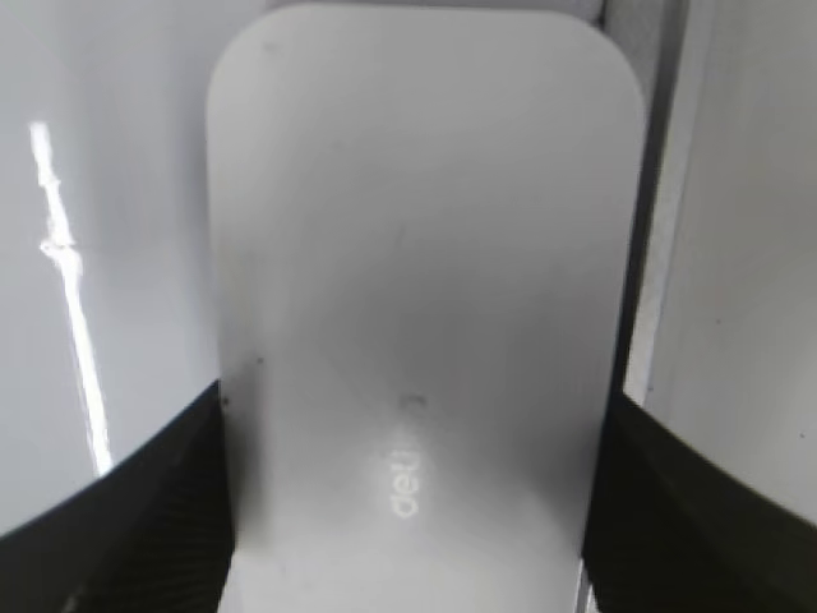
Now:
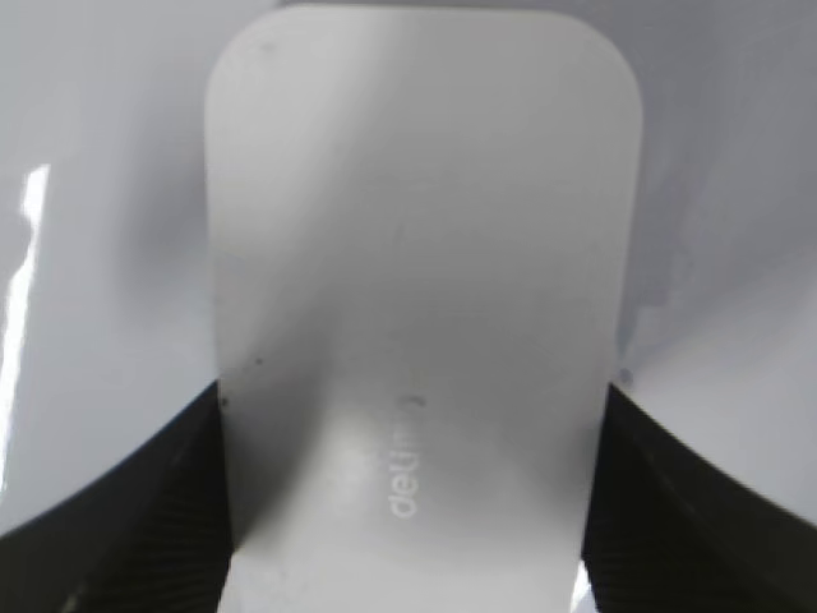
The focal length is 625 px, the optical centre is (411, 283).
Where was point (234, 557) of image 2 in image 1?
moved
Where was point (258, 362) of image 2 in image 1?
moved
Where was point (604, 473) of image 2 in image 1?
on the gripper
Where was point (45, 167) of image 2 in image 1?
out of view
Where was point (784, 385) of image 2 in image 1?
out of view
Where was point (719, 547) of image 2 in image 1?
on the gripper
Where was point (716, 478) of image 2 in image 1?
on the gripper
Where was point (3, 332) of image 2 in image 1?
out of view
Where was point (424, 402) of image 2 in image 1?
moved
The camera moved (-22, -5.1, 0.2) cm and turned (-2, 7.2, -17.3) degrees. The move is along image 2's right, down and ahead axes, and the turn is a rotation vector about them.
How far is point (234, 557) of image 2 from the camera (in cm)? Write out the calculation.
In image 1: it moved, so can't triangulate
Estimated depth ≈ 10.9 cm
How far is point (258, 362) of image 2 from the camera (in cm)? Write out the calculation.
In image 1: it moved, so can't triangulate
Estimated depth ≈ 9.7 cm
